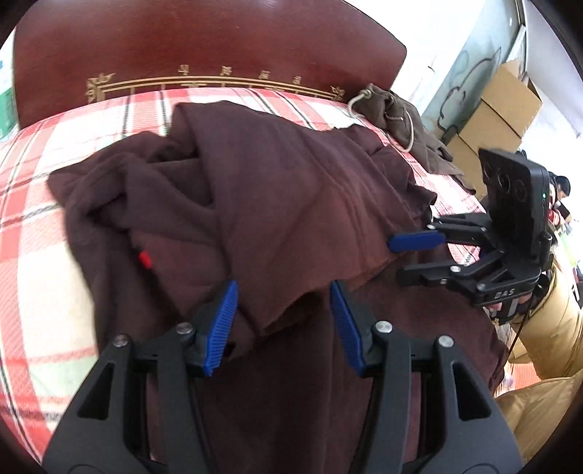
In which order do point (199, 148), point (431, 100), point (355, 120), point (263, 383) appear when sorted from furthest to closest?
point (431, 100), point (355, 120), point (199, 148), point (263, 383)

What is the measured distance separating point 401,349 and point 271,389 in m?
0.074

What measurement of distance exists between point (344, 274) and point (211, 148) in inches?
4.86

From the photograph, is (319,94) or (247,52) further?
(319,94)

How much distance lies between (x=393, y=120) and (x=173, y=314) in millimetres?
489

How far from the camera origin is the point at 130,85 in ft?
0.722

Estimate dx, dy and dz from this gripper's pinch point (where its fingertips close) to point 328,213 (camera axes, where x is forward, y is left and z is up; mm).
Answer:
(16, -30, 48)

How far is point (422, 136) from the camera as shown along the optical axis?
396 mm

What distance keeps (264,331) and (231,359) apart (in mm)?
23

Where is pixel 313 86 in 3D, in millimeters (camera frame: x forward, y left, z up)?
(377, -59, 295)

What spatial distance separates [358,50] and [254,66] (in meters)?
0.237

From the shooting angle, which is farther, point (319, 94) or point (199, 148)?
point (319, 94)

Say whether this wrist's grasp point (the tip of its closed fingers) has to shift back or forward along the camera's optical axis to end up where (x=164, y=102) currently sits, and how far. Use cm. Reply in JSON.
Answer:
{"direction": "forward", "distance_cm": 9.8}

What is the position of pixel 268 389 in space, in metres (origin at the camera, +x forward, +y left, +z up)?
(0.098, 0.008, -0.083)

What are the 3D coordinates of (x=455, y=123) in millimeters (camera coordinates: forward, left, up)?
(830, -921, 589)

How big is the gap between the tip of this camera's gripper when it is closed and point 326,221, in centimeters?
5.3

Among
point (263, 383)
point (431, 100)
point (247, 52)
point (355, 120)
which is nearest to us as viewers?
point (263, 383)

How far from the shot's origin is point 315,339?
12.0 cm

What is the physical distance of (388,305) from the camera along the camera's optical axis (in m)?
0.159

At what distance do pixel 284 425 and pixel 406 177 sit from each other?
0.289m

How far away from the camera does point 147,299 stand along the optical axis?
103 mm

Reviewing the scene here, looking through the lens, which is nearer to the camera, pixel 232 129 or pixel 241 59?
pixel 232 129

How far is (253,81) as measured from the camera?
1.058 feet

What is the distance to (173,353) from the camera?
0.061 m

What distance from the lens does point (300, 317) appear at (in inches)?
4.87

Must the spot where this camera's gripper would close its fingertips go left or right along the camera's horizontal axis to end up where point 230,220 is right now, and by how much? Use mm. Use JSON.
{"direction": "left", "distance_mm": 31}

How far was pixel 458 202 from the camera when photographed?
0.376 meters
